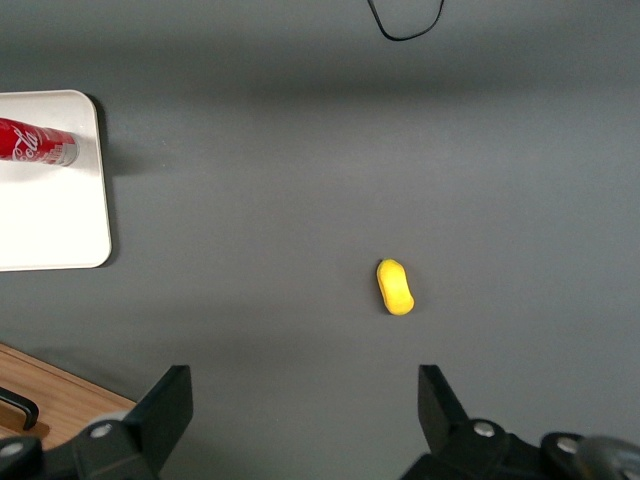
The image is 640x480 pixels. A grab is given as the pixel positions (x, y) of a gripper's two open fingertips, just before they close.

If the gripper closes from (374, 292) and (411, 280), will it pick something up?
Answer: Yes

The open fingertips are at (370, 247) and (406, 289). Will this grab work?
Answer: No

